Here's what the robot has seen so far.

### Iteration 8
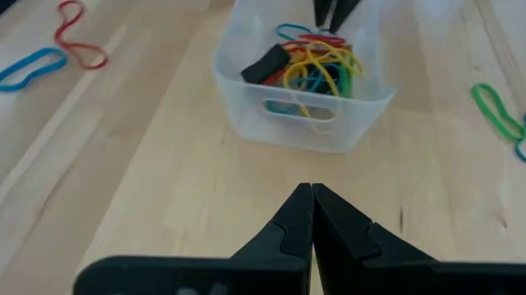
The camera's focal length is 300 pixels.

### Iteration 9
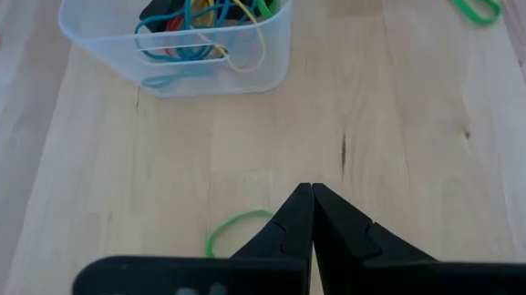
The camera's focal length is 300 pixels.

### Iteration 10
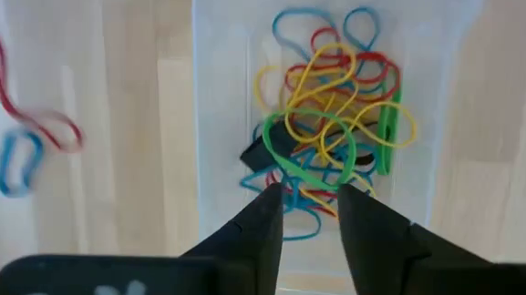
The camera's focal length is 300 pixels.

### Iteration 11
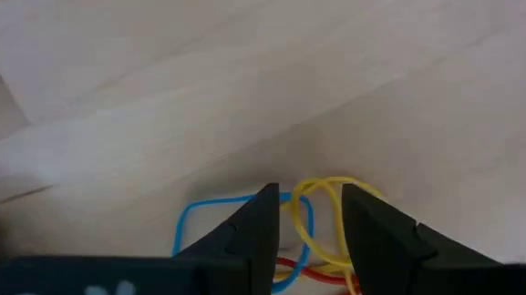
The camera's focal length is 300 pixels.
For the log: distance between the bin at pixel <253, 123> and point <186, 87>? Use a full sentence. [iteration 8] The straight-line distance between the bin at pixel <253, 123> and point <186, 87> is 10.3 centimeters.
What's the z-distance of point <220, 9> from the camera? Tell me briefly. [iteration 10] Point <220, 9> lies at roughly 23.0 centimeters from the camera.
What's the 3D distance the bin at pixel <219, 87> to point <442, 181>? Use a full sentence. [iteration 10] Point <442, 181> lies at a distance from the bin at pixel <219, 87> of about 19.1 centimeters.
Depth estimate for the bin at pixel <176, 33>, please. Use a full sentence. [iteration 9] The distance from the camera to the bin at pixel <176, 33> is 16.3 centimeters.
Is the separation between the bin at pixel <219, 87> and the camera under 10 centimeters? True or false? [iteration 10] False
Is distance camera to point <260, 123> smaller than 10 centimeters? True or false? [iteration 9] False
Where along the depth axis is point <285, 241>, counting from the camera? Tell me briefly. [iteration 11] The distance from the camera to point <285, 241> is 12.8 centimeters.
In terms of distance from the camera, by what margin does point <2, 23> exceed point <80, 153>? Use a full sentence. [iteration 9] Point <2, 23> sits deeper in the scene than point <80, 153>, by 6.0 centimeters.
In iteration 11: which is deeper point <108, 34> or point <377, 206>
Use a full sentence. When point <108, 34> and point <377, 206> are compared by camera distance, the farther is point <108, 34>.
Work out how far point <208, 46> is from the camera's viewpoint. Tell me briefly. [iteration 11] Point <208, 46> appears at a camera distance of 11.6 centimeters.
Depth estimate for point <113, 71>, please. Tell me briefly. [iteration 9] Judging by eye, point <113, 71> is 26.2 centimeters from the camera.
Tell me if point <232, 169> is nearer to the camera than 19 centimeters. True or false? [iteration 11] True
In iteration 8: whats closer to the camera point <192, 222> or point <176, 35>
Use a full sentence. For point <192, 222> versus point <176, 35>, closer to the camera is point <192, 222>.
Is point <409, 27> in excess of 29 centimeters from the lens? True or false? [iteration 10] False
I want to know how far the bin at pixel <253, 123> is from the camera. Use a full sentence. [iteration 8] Measured from the camera, the bin at pixel <253, 123> is 25.8 centimeters away.
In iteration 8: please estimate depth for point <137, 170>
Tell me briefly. Judging by eye, point <137, 170> is 26.0 centimeters from the camera.
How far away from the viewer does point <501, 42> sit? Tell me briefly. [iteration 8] From the lens, point <501, 42> is about 37.5 centimeters away.
